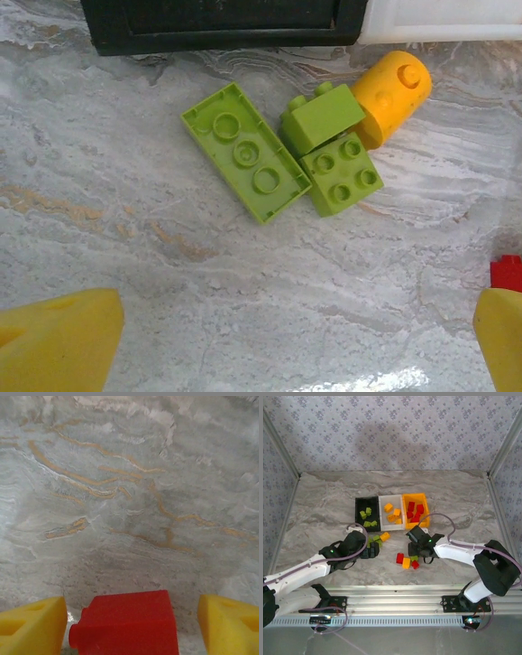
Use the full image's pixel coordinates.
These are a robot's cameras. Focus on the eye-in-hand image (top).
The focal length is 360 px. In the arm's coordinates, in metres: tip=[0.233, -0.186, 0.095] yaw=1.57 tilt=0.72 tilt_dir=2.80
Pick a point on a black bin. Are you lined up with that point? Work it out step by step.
Black bin: at (226, 13)
Spot straight below the gripper: (250, 286)
Offset right in the image ≈ -0.019 m
Offset up in the image ≈ 0.116 m
Image right, in the arm's axes = (cos(yaw), sin(yaw)) = (cos(1.57), sin(1.57)) = (0.001, 1.000)
Image up, in the arm's axes = (-sin(yaw), cos(yaw)) = (-1.000, 0.001)
Move = offset right × image right + offset up × image up = -0.019 × (0.001, 1.000) + 0.116 × (-1.000, 0.001) = (-0.116, -0.019) m
Goal = tip + move = (0.233, -0.186) + (-0.116, -0.019) = (0.117, -0.205) m
Length of the move = √((-0.116)² + (-0.019)²) = 0.118 m
Lined up (within 0.02 m)? 0.118 ≥ 0.02, so no
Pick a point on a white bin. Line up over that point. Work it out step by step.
White bin: at (450, 17)
Spot straight below the gripper: (250, 286)
Offset right in the image ≈ 0.097 m
Offset up in the image ≈ 0.136 m
Image right, in the arm's axes = (cos(yaw), sin(yaw)) = (cos(1.57), sin(1.57)) = (0.001, 1.000)
Image up, in the arm's axes = (-sin(yaw), cos(yaw)) = (-1.000, 0.001)
Move = offset right × image right + offset up × image up = 0.097 × (0.001, 1.000) + 0.136 × (-1.000, 0.001) = (-0.136, 0.097) m
Goal = tip + move = (0.233, -0.186) + (-0.136, 0.097) = (0.097, -0.089) m
Length of the move = √((-0.136)² + 0.097²) = 0.167 m
Already lined up (within 0.02 m)? 0.167 ≥ 0.02, so no
